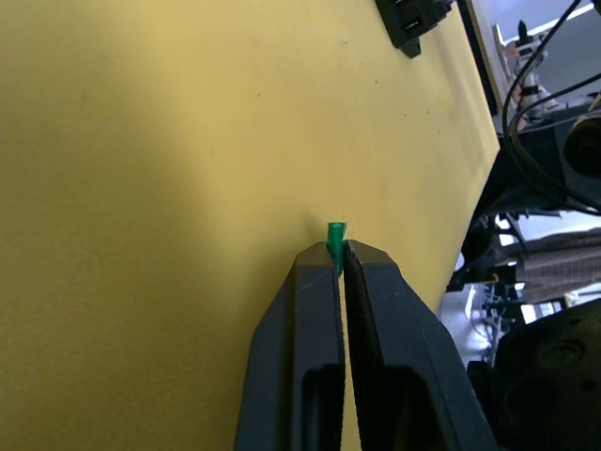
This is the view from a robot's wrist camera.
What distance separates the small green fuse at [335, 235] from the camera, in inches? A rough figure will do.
4

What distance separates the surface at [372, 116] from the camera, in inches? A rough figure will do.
7

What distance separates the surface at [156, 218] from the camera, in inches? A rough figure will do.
3

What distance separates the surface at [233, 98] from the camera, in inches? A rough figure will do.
4

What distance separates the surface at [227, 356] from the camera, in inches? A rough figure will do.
3

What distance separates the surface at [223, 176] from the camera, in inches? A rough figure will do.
4

